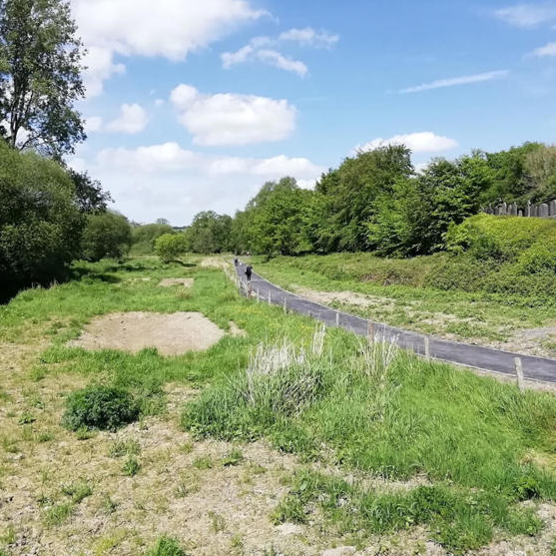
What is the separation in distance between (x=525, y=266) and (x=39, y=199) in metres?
31.5

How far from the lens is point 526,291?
27.3 meters

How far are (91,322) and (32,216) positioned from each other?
42.9 ft

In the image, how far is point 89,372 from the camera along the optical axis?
14.7 metres

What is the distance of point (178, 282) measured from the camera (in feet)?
138

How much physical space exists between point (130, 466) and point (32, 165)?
29332mm

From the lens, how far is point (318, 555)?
6492 millimetres

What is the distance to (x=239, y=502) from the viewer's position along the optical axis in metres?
7.88

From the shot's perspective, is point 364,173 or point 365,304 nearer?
point 365,304

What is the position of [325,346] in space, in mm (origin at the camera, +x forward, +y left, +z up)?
(16571, -1656, -2384)

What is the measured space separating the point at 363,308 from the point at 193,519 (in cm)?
2269

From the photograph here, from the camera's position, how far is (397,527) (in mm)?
7092

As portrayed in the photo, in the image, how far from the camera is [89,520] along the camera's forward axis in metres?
7.31

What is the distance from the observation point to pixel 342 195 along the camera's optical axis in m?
59.9

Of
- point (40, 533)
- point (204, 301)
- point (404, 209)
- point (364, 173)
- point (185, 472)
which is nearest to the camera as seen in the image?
point (40, 533)

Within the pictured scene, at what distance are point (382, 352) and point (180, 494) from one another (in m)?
6.77

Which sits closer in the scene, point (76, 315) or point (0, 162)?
point (76, 315)

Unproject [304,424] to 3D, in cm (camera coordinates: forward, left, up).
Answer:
(1077, -61, -331)

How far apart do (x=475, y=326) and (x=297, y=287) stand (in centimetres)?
2197

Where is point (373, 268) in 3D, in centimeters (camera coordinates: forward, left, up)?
(4349, -866, 90)

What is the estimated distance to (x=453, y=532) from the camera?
6.85 meters

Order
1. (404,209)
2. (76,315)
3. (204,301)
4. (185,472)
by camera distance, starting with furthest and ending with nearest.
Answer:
1. (404,209)
2. (204,301)
3. (76,315)
4. (185,472)

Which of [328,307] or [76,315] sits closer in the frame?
[76,315]
